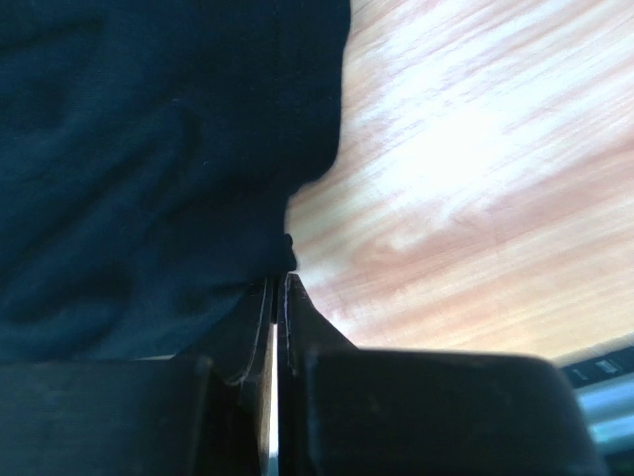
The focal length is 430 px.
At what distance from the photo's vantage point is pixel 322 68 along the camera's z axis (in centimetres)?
13.3

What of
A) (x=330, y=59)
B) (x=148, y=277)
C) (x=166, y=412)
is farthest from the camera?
(x=148, y=277)

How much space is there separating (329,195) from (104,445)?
0.128 m

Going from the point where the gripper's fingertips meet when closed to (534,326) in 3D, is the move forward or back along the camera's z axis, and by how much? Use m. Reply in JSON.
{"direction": "forward", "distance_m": 0.020}

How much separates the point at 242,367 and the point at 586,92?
133 millimetres

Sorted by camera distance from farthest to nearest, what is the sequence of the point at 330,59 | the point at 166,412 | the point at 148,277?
the point at 148,277 → the point at 330,59 → the point at 166,412

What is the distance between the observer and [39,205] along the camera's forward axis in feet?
0.490

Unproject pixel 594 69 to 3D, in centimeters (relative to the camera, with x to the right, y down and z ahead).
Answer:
(8.2, -5.0, 13.4)

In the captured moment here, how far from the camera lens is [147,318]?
0.539 ft

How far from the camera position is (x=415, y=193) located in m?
0.151

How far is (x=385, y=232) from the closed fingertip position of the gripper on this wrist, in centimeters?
4.5

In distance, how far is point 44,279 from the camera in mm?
158

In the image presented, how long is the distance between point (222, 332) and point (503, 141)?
0.108 meters

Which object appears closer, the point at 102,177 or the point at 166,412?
the point at 166,412

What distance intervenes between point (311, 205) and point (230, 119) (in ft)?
0.133

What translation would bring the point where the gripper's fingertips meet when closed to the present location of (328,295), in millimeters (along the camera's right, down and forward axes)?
(20, 6, 18)

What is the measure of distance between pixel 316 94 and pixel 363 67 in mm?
17

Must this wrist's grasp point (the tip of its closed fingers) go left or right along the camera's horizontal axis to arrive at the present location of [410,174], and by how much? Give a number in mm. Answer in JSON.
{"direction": "right", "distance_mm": 47}

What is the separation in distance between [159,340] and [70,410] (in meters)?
0.150

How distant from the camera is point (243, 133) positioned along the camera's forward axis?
141mm

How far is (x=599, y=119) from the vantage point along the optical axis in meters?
0.140

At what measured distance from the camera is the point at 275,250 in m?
0.156

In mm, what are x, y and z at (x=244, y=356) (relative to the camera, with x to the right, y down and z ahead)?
(-14, 22, 78)

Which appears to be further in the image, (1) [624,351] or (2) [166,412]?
(1) [624,351]

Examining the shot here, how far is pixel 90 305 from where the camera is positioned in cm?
16.1

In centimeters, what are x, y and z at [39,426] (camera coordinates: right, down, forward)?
(-2.0, 1.4, 2.9)
